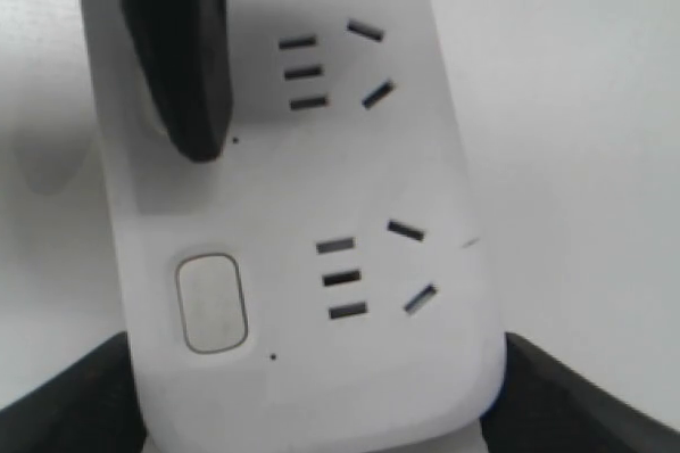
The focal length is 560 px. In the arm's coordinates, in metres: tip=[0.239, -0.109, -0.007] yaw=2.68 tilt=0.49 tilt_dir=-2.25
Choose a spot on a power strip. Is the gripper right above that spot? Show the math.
Power strip: at (309, 302)
Going straight down, the gripper lands at: (321, 397)
Gap right in the picture ~ -0.005 m
Gap up in the picture ~ 0.020 m
Picture right, in the arm's axes = (cos(yaw), sin(yaw)) = (cos(2.68), sin(2.68)) = (-0.895, 0.445)
Picture up, in the arm's axes = (-sin(yaw), cos(yaw)) = (-0.445, -0.895)
Move = gap right * picture right + gap up * picture up = -0.005 * (-0.895, 0.445) + 0.020 * (-0.445, -0.895) = (-0.004, -0.020) m
Target = tip + move = (0.239, -0.109) + (-0.004, -0.020) = (0.235, -0.129) m
Length of the move = sqrt((-0.004)**2 + (-0.020)**2) = 0.02040 m
Lined up (within 0.02 m)? 0.02040 >= 0.02, so no
